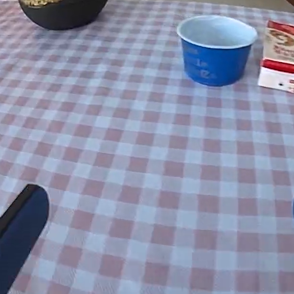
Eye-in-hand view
Determine the physical width of the blue paper bowl @ (216, 56). I need it in metres.
0.075 m.
Estimate the true distance between the pink-and-white checked worktop @ (129, 161) and the red-and-white carton @ (285, 56). I need it in metres.
0.197 m.
Which is farther out, the red-and-white carton @ (285, 56) or the pink-and-white checked worktop @ (129, 161)?
The red-and-white carton.
Give me the depth of the blue paper bowl @ (216, 56). I need it in metres.
0.285 m.
